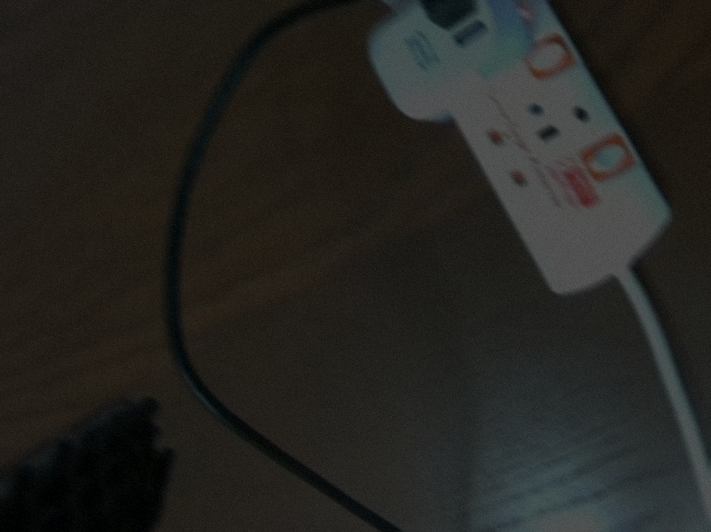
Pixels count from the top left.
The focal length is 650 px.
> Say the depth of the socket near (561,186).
297 millimeters
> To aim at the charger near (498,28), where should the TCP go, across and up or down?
right by 18 millimeters / up by 24 millimeters
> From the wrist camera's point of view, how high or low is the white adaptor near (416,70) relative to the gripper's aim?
up by 7 millimeters
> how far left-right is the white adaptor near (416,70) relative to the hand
left by 16 millimeters
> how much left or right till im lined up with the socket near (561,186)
right by 49 millimeters
